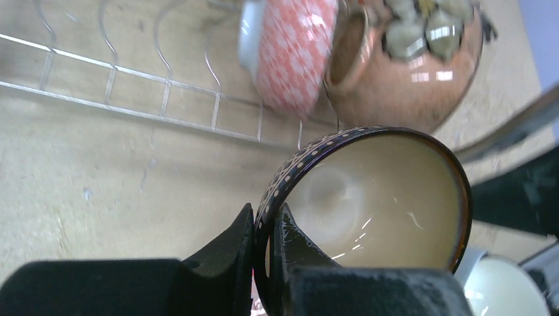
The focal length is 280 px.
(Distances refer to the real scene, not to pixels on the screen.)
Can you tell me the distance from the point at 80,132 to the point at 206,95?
0.359ft

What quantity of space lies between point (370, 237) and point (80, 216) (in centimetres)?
22.1

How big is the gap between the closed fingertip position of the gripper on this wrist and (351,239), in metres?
0.05

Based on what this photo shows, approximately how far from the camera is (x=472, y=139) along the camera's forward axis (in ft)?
1.35

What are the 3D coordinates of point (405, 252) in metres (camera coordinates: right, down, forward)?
(0.066, 0.050, 0.154)

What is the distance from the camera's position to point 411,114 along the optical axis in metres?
0.19

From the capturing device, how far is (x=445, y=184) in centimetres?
14.2

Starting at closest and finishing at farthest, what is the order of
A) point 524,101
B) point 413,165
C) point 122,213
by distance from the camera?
1. point 413,165
2. point 122,213
3. point 524,101

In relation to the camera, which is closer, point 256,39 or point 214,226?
point 256,39

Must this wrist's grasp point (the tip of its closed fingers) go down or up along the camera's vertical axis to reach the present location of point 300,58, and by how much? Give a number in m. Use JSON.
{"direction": "up", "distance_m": 0.087}

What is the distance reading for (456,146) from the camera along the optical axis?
39.9cm

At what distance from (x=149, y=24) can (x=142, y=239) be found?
19.6 centimetres

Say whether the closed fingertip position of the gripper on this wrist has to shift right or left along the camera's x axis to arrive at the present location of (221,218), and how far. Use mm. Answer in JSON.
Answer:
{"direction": "left", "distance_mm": 51}

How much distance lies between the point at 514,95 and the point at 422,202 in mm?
463

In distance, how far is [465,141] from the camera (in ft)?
1.33

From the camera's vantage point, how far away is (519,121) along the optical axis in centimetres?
18.0

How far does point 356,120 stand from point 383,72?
0.04 meters

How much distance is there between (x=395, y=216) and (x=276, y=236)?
8.2cm

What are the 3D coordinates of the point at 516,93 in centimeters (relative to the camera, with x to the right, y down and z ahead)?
(39.0, -11.2, 46.9)

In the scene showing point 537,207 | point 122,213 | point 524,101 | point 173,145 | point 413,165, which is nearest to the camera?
point 413,165

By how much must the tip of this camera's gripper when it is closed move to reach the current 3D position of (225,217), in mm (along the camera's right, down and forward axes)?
(-47, 29, 119)

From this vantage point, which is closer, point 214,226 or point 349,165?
point 349,165

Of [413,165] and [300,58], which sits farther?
[300,58]

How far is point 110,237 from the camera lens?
0.23m

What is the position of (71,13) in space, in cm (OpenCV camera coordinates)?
(-18.1, -12.6, 23.9)

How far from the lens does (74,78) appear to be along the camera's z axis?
0.23 meters

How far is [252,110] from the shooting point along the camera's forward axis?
0.949 ft
